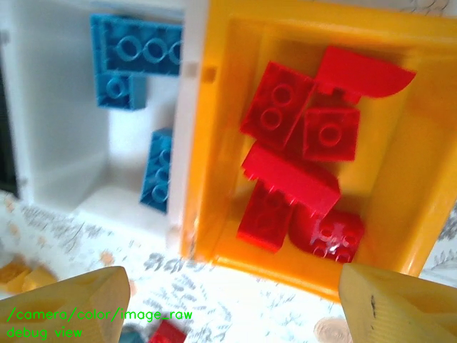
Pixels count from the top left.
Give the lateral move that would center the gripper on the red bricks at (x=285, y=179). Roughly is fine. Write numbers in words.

three centimetres right

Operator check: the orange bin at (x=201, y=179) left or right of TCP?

left

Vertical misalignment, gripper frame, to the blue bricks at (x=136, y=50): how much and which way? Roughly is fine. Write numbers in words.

seven centimetres up

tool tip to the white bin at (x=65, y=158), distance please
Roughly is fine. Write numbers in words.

seventeen centimetres

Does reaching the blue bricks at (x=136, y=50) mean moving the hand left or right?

left

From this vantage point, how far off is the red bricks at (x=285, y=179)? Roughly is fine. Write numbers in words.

eighteen centimetres

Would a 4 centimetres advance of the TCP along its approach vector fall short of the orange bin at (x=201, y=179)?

yes

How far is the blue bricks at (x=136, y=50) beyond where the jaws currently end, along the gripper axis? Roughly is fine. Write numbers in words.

twelve centimetres

